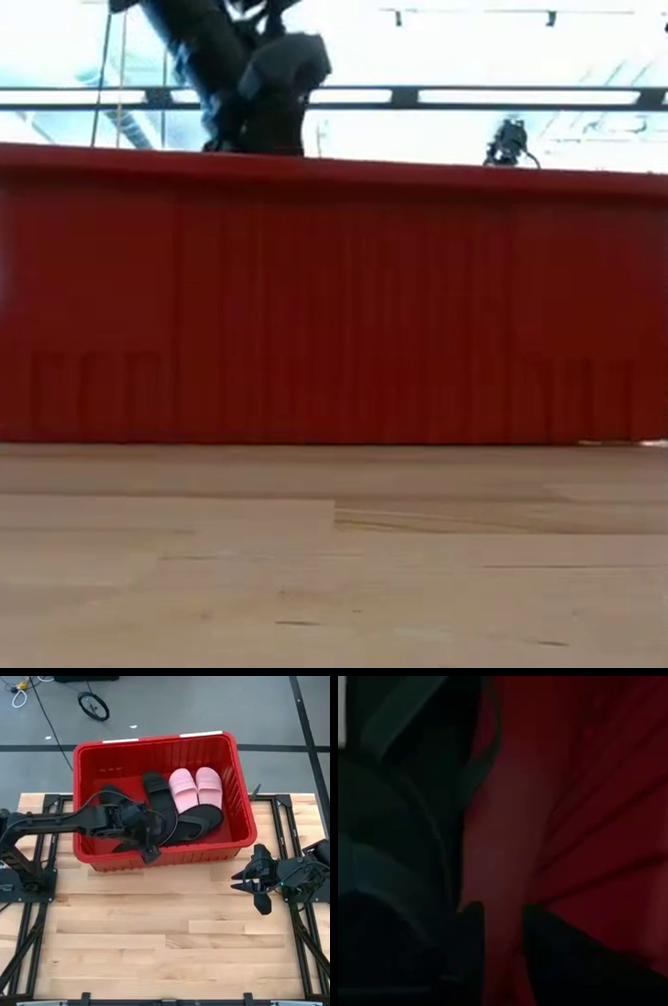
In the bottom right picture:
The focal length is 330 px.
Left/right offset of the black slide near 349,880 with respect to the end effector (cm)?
It comes to 7.1 cm to the left.
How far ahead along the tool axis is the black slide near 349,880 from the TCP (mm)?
Approximately 52 mm.
